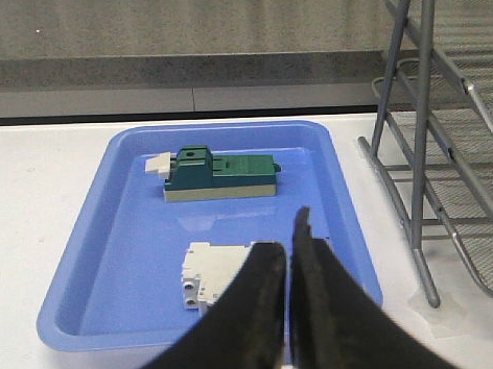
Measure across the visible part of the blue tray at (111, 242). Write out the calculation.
Real size ≈ 26.8 cm
Opposite edges: (63, 253), (350, 197)
Apparent size = √((350 − 63)² + (253 − 197)²) = 292 px
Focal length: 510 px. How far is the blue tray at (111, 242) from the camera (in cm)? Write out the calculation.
Depth = focal length × real size / apparent size = 510 × 26.8 / 292 = 46.8 cm
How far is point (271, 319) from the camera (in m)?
0.086
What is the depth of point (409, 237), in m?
0.483
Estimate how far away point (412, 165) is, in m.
0.484
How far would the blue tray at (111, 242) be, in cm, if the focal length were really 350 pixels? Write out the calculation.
Depth = focal length × real size / apparent size = 350 × 26.8 / 292 = 32.1 cm
